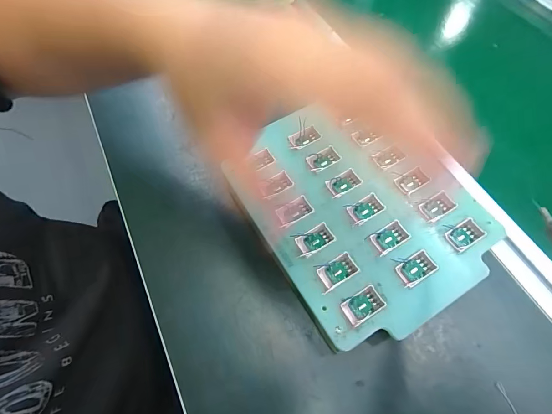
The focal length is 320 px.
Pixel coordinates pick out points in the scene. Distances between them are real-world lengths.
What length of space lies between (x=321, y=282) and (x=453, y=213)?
0.133 m

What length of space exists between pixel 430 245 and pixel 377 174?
7.8 cm

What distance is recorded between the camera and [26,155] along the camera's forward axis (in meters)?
0.737

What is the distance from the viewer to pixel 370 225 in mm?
275

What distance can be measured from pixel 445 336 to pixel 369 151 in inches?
7.06

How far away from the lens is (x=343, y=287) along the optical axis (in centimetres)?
25.2

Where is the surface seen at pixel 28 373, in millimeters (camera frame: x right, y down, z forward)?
(-152, 102, 194)

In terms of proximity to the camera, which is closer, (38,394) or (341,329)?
(38,394)

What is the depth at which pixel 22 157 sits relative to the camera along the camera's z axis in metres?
0.734

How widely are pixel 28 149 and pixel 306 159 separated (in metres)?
0.753

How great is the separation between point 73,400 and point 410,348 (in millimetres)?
274

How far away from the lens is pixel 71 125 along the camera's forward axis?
763 millimetres

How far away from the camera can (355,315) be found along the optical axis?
247 mm

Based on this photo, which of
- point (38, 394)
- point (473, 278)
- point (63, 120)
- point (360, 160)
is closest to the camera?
point (38, 394)

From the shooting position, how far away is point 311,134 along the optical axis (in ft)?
1.087

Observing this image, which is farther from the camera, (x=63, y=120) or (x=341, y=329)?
(x=63, y=120)

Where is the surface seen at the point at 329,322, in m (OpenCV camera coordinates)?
(0.040, 0.088, 0.241)

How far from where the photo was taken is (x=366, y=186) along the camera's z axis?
292mm

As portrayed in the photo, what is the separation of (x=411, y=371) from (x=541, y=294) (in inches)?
5.13

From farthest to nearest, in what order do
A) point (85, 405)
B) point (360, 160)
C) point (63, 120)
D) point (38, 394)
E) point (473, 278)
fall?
1. point (63, 120)
2. point (360, 160)
3. point (473, 278)
4. point (85, 405)
5. point (38, 394)

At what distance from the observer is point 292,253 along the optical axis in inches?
10.44

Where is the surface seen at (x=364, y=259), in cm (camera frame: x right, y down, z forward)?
(7.3, 4.3, 26.1)
